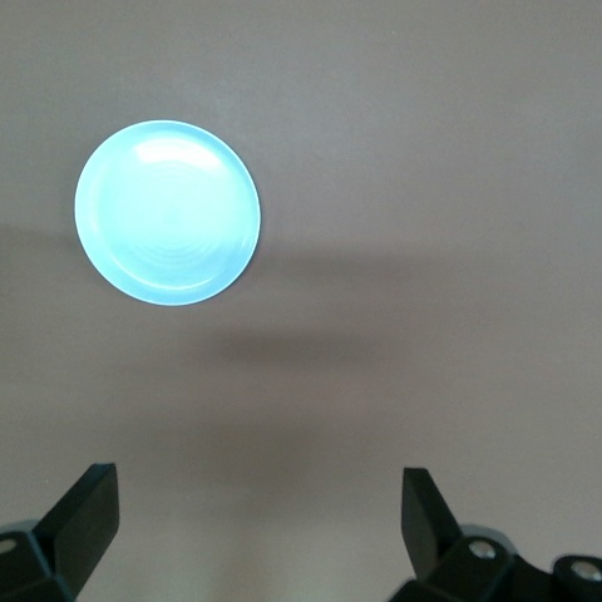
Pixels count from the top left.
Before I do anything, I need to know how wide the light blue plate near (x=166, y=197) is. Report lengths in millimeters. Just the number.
187
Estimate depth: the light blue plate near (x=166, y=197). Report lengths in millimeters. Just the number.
501
